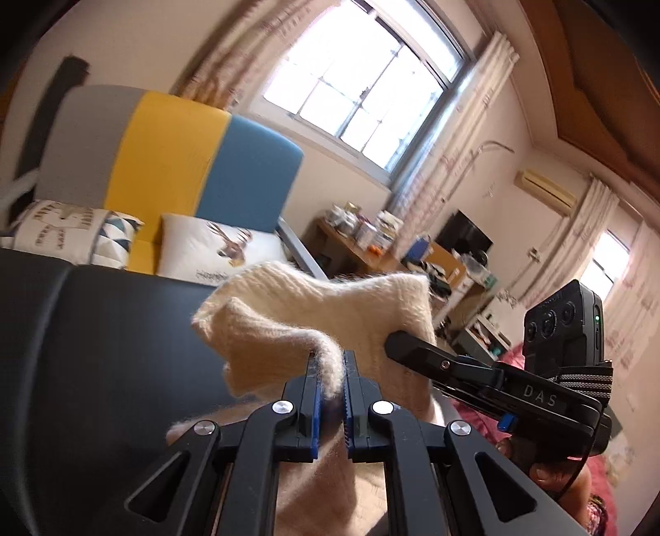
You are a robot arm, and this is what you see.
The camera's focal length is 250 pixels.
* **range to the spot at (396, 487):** 0.05 meters
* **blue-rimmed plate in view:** no
